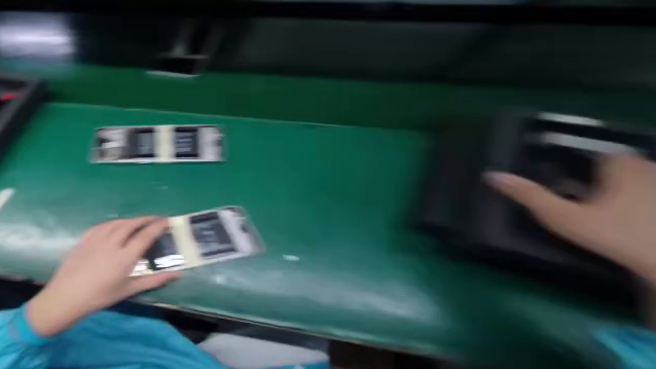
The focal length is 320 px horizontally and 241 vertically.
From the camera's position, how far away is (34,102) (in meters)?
0.336

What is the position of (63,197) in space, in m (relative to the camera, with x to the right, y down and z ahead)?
(-0.282, 0.019, 0.311)

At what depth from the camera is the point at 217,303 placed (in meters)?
0.340

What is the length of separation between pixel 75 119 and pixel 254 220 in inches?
11.92

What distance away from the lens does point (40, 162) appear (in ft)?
1.042

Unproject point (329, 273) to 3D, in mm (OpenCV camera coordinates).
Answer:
(5, 123, 400)

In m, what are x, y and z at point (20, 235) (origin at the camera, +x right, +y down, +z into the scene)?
(-0.318, 0.082, 0.271)

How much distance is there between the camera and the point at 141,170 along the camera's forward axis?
0.373 meters

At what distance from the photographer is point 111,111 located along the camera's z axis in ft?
1.305

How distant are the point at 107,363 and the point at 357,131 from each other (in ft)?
1.733

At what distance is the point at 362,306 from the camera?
0.402 metres

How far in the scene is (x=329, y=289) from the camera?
393mm

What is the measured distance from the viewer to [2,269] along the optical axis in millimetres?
250

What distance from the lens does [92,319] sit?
0.414 metres
